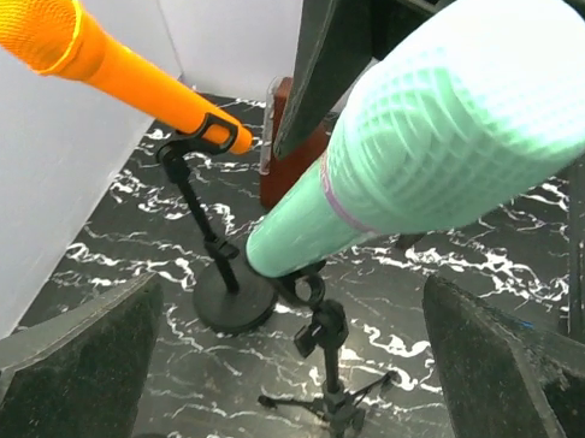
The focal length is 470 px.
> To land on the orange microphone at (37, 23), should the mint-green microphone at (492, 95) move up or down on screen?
up
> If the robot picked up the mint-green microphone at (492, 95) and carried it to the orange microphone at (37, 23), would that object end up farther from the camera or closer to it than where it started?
farther
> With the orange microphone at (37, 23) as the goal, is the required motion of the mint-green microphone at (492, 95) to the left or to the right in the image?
left
